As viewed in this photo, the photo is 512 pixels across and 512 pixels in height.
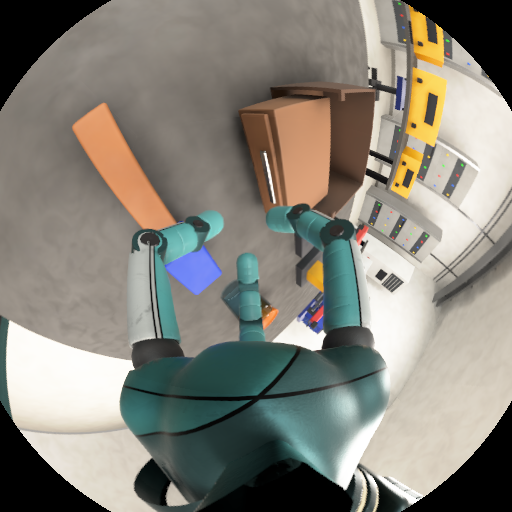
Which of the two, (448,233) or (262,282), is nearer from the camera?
(262,282)

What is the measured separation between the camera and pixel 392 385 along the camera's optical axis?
2.76 metres

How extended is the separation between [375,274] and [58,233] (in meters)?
5.12

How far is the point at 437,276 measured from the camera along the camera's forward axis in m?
3.50

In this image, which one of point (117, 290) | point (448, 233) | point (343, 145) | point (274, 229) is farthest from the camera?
point (448, 233)

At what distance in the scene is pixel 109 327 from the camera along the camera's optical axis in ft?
0.57

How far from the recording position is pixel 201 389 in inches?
0.91

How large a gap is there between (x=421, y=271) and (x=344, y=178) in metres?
6.64

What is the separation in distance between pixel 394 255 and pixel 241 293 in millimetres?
4806

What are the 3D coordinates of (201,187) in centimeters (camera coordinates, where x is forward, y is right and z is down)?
(17.6, -5.9, -7.4)

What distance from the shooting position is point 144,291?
5.5cm

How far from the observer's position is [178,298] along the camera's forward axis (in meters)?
0.25

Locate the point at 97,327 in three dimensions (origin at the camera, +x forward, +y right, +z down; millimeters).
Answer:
(157, -214, 97)

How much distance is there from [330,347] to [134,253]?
8.6 cm

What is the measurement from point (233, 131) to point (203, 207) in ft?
0.30

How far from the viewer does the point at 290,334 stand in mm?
4283

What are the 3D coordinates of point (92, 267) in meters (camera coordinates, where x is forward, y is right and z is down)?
(0.127, -0.168, 0.012)

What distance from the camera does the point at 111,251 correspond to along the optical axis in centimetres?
13.7

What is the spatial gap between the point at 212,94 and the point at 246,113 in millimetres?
40

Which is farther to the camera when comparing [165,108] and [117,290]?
[117,290]

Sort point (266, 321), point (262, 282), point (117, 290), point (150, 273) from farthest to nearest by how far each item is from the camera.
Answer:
point (266, 321), point (262, 282), point (117, 290), point (150, 273)

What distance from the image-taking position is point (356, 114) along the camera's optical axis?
17.6cm

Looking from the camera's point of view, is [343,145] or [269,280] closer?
[343,145]
